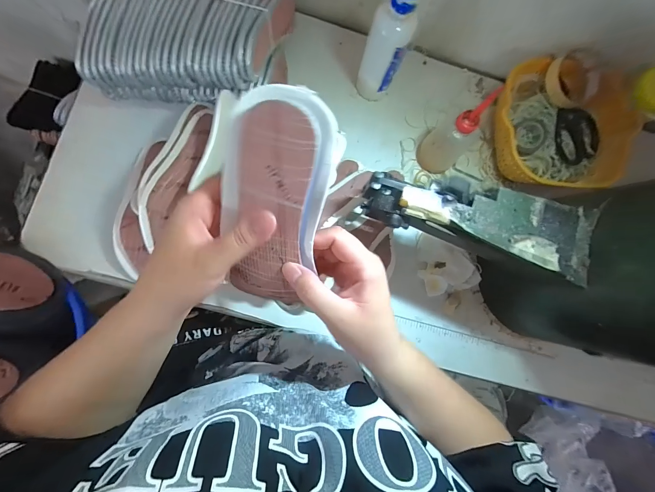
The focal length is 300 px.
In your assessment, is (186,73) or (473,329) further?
(473,329)

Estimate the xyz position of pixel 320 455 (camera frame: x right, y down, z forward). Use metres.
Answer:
(-0.005, 0.148, 0.210)

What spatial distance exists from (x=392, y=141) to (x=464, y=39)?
0.199 m

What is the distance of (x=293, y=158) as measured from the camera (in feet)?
0.673

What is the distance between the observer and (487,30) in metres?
0.467

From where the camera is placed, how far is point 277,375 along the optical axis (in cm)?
27.7

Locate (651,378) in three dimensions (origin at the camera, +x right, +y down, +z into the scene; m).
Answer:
(0.559, 0.228, 0.510)

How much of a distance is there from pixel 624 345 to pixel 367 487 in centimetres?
39.1

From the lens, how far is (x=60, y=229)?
1.476 ft

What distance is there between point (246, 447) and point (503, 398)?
138.2 centimetres

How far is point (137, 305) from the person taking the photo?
23.2cm

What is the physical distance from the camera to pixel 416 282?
1.623 feet

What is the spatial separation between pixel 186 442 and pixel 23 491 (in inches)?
3.52

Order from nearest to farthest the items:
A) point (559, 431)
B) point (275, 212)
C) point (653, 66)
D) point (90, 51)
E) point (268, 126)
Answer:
point (268, 126), point (275, 212), point (90, 51), point (653, 66), point (559, 431)

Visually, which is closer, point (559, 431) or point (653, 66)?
point (653, 66)

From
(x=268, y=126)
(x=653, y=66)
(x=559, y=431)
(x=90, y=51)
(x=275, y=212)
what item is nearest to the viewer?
(x=268, y=126)

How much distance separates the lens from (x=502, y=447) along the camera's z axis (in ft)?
0.915

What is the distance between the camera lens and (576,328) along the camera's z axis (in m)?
0.426

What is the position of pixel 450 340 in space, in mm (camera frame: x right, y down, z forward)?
(204, 157, 492)

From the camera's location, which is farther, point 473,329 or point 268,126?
point 473,329

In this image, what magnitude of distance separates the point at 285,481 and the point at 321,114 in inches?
9.41

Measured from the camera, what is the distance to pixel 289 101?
18.9 cm

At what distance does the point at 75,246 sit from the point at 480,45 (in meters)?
0.720
